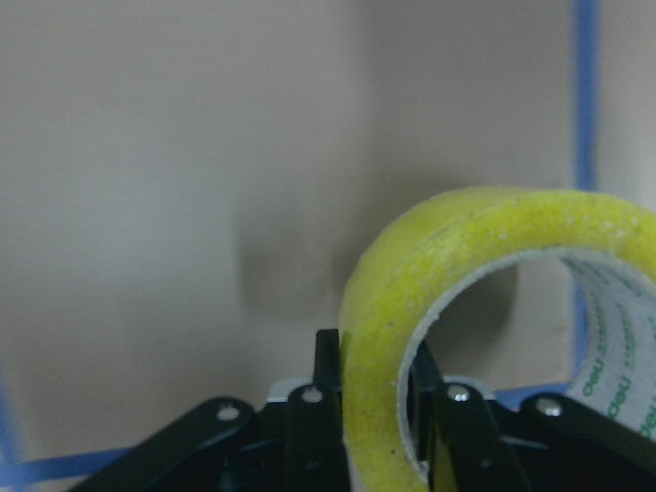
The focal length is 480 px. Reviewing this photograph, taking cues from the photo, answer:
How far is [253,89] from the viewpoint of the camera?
163 mm

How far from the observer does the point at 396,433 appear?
12.5 cm

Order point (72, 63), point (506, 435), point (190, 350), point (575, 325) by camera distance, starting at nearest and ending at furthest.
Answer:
point (506, 435) < point (72, 63) < point (190, 350) < point (575, 325)

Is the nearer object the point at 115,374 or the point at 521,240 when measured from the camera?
the point at 521,240

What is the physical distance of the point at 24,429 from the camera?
6.64 inches

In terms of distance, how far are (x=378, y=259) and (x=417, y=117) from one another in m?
0.066

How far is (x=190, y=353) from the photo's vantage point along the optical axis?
0.570 ft

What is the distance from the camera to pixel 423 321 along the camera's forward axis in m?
0.121

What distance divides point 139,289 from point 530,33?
0.171m

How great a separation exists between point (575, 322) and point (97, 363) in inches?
7.26

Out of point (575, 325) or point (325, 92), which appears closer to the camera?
point (325, 92)

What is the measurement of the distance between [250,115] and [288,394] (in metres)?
0.098

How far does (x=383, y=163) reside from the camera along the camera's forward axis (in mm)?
174

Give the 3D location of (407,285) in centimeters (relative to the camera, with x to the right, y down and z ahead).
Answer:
(1.9, 0.9, 11.9)

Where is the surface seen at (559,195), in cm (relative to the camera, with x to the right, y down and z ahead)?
(5.7, -1.3, 11.8)

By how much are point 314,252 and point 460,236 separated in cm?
6.9

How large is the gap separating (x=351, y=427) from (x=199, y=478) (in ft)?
0.142

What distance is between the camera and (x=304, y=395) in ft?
0.355

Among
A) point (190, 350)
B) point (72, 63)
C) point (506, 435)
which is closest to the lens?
point (506, 435)

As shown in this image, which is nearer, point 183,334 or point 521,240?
point 521,240

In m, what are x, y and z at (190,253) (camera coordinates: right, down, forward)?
(-0.050, 0.002, 0.168)

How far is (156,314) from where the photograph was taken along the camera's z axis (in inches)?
6.67

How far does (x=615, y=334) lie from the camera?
0.550 feet
